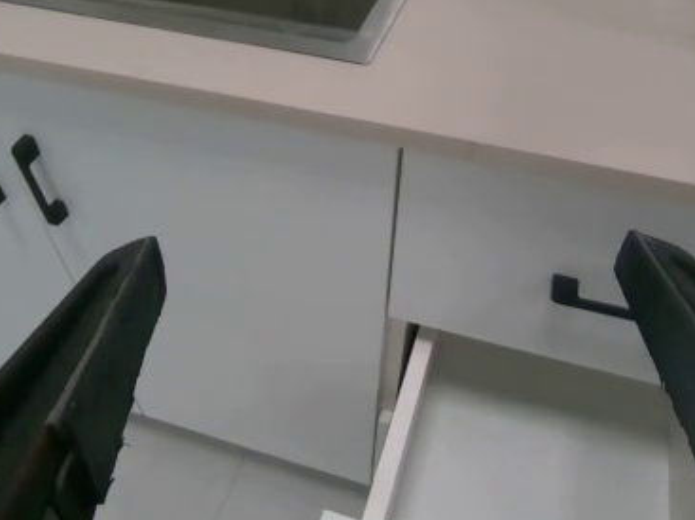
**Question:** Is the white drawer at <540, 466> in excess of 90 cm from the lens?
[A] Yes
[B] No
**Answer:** B

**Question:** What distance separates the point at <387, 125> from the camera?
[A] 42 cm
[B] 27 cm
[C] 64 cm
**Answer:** A

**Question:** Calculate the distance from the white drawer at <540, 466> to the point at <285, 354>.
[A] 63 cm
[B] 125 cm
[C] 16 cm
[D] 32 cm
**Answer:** D

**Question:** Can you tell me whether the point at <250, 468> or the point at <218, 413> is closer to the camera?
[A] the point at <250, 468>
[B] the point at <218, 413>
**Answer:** B

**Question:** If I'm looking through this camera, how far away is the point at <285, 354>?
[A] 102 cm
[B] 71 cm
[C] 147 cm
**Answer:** B

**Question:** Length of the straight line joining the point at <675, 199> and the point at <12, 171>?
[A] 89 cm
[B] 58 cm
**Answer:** B

